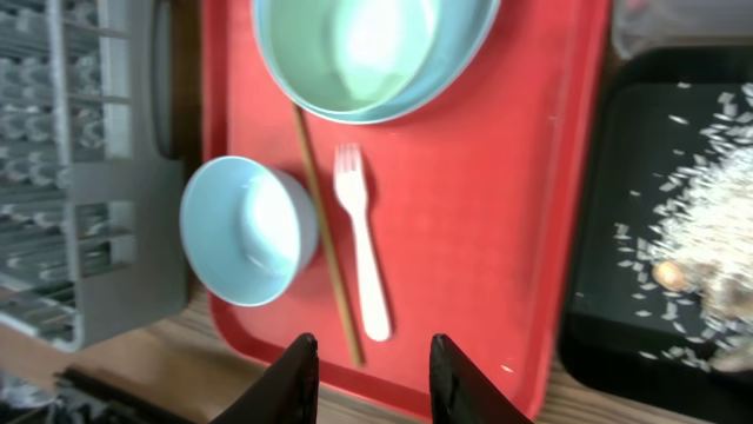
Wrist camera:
Right now, the pale mint bowl located at [250, 229] is 11 inches from the gripper tips.
To bring the tool in line with the black tray located at [605, 333], nudge it right.
The separation between the fingertips and the red tray located at [477, 159] measures 8 inches.
The approach depth from the fingertips to the black tray located at [605, 333] is about 5 inches.
